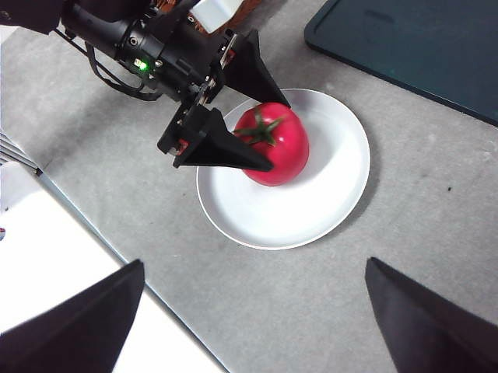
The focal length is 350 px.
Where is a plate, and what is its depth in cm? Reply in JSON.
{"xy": [289, 215], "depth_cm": 35.7}
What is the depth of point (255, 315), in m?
0.33
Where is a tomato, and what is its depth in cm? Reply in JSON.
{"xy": [270, 127], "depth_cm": 31.8}
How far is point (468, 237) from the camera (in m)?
0.30
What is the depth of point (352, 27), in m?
0.42
